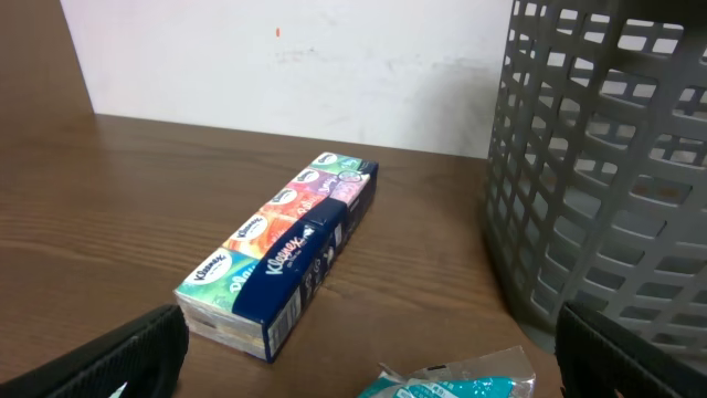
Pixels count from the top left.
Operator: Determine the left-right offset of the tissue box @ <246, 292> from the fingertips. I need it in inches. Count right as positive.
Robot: -3.0
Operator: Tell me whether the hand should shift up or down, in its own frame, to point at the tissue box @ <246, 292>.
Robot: down
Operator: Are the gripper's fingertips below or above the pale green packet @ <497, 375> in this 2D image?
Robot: above
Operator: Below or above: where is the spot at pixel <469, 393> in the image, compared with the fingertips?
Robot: below
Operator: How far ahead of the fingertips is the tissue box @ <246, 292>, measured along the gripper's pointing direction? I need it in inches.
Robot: 5.0
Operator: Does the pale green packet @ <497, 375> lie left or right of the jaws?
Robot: right
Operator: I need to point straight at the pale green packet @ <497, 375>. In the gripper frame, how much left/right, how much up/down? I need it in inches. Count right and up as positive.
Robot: [2.9, -3.4]
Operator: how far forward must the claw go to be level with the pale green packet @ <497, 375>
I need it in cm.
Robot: 5.3
